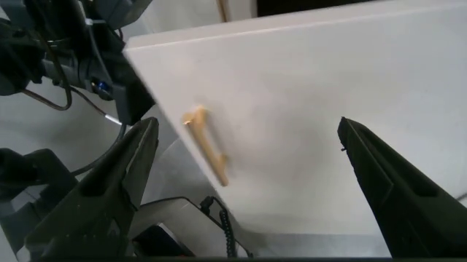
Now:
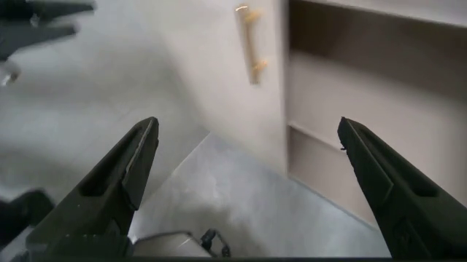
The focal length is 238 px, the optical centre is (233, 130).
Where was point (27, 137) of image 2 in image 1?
[10, 108]
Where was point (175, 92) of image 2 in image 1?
hidden
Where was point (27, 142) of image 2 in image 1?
[10, 113]
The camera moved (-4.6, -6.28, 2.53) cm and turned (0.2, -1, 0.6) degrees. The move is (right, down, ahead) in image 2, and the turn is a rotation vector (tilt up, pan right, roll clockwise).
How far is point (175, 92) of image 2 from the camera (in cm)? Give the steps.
Match in image 1: hidden, so can't triangulate
Estimated depth ≈ 81.9 cm
